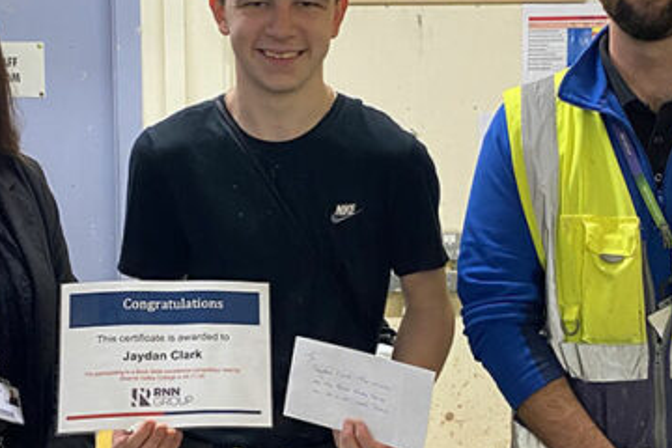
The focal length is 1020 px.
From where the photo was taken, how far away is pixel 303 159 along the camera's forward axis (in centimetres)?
161

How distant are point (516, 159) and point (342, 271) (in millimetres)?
343

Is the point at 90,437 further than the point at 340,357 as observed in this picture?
Yes

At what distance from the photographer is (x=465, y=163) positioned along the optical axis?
3382mm

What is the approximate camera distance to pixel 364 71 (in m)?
3.33

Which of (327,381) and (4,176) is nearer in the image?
(327,381)

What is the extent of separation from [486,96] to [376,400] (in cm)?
202

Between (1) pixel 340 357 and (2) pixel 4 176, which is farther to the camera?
(2) pixel 4 176

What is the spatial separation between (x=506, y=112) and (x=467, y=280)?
0.95 feet

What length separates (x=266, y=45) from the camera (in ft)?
5.17

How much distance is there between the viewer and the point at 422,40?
3.34 metres

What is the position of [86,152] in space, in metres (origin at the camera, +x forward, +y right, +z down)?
(3.41, -0.83, -0.24)

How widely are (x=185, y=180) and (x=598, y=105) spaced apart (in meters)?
0.67

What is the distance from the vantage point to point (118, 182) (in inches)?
134

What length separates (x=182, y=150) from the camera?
162cm

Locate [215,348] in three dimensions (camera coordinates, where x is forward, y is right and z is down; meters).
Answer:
(1.56, -0.18, 0.19)

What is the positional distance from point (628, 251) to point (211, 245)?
0.65 metres

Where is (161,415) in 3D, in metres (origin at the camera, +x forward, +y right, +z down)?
(1.54, -0.27, 0.29)

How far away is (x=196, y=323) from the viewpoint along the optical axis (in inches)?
61.1

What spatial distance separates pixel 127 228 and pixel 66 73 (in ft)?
6.09

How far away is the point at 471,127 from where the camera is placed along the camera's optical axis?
338 centimetres
